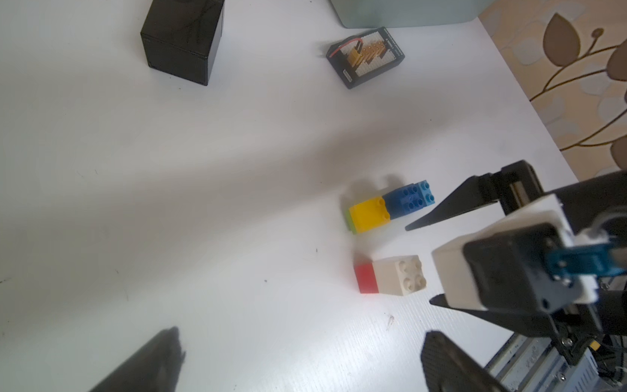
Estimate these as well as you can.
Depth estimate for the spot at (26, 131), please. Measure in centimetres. 22.6 centimetres
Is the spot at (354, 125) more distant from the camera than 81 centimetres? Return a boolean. false
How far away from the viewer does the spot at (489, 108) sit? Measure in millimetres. 547 millimetres
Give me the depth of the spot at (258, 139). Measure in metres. 0.318 metres
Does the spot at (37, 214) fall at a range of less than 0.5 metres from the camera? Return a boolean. true
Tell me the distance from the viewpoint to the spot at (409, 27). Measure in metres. 0.528 metres
